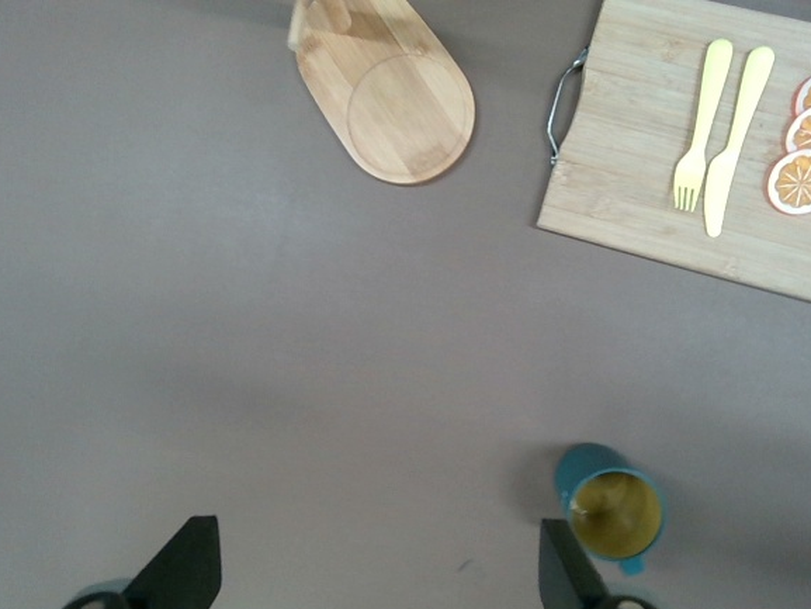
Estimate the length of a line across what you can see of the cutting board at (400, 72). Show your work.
Actual size ~ 13.5 cm
Edge pixels: (328, 118), (443, 46)
Size in the image = sqrt((443 - 328)**2 + (118 - 46)**2) = 136 px
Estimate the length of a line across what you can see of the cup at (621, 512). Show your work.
Actual size ~ 10.5 cm
Edge pixels: (555, 475), (659, 534)
Size in the image = sqrt((659 - 555)**2 + (534 - 475)**2) = 120 px
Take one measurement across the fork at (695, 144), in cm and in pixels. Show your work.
Actual size ~ 15.6 cm
Edge pixels: (681, 208), (720, 38)
Size in the image = sqrt((720 - 681)**2 + (208 - 38)**2) = 174 px
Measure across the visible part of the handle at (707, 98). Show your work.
Actual size ~ 10.1 cm
Edge pixels: (696, 147), (723, 38)
Size in the image = sqrt((723 - 696)**2 + (147 - 38)**2) = 112 px
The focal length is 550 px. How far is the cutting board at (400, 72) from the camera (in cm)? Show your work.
Depth = focal length * actual size / size in the image = 550 * 13.5 / 136 = 54.6 cm
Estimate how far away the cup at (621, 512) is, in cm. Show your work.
Depth = focal length * actual size / size in the image = 550 * 10.5 / 120 = 48.1 cm
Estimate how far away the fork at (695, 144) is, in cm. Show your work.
Depth = focal length * actual size / size in the image = 550 * 15.6 / 174 = 49.3 cm
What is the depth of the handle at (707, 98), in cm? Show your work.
Depth = focal length * actual size / size in the image = 550 * 10.1 / 112 = 49.6 cm
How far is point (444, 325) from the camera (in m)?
0.563
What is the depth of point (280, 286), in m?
0.580
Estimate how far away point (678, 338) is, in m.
0.538
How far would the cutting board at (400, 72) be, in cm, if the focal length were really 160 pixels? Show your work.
Depth = focal length * actual size / size in the image = 160 * 13.5 / 136 = 15.9 cm
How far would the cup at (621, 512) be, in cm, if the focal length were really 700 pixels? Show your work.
Depth = focal length * actual size / size in the image = 700 * 10.5 / 120 = 61.2 cm
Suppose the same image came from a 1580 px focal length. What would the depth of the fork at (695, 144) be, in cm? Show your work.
Depth = focal length * actual size / size in the image = 1580 * 15.6 / 174 = 141.7 cm
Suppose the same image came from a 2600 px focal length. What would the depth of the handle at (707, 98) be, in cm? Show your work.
Depth = focal length * actual size / size in the image = 2600 * 10.1 / 112 = 234.5 cm
